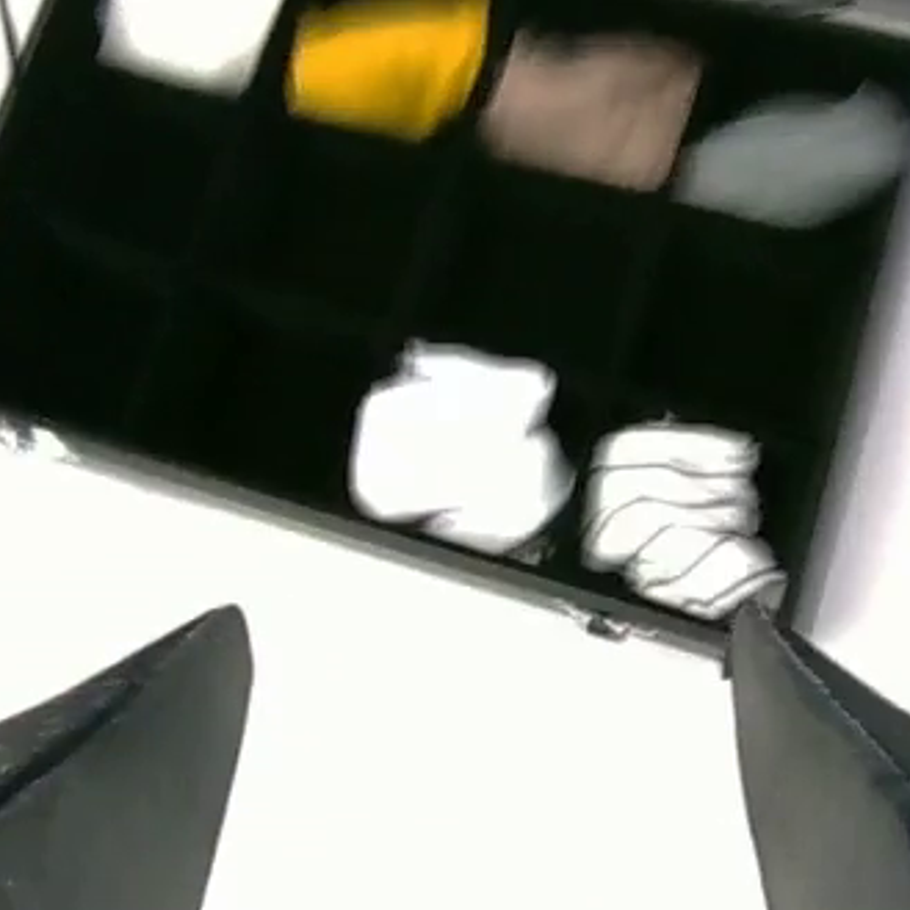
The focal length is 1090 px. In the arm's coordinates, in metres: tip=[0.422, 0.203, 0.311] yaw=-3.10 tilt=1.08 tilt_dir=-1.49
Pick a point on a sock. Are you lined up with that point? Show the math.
Sock: at (383, 65)
Going straight down, the gripper lands at: (585, 694)
Offset right in the picture ≈ -0.080 m
Offset up in the picture ≈ 0.259 m
Picture right, in the arm's axes = (cos(yaw), sin(yaw)) = (cos(-3.10), sin(-3.10)) = (-0.999, -0.042)
Picture up, in the arm's axes = (-sin(yaw), cos(yaw)) = (0.042, -0.999)
Move = offset right × picture right + offset up × picture up = -0.080 × (-0.999, -0.042) + 0.259 × (0.042, -0.999) = (0.091, -0.255) m
New position = tip + move = (0.422, 0.203) + (0.091, -0.255) = (0.513, -0.052) m
Distance to move = √(0.091² + (-0.255)²) = 0.271 m
Lined up (within 0.02 m)? 0.271 ≥ 0.02, so no
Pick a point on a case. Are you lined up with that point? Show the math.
Case: at (181, 280)
Going straight down, the gripper lands at: (585, 694)
Offset right in the picture ≈ -0.160 m
Offset up in the picture ≈ 0.164 m
Picture right, in the arm's axes = (cos(yaw), sin(yaw)) = (cos(-3.10), sin(-3.10)) = (-0.999, -0.042)
Picture up, in the arm's axes = (-sin(yaw), cos(yaw)) = (0.042, -0.999)
Move = offset right × picture right + offset up × picture up = -0.160 × (-0.999, -0.042) + 0.164 × (0.042, -0.999) = (0.167, -0.157) m
New position = tip + move = (0.422, 0.203) + (0.167, -0.157) = (0.589, 0.046) m
Distance to move = √(0.167² + (-0.157)²) = 0.229 m
Lined up (within 0.02 m)? 0.229 ≥ 0.02, so no
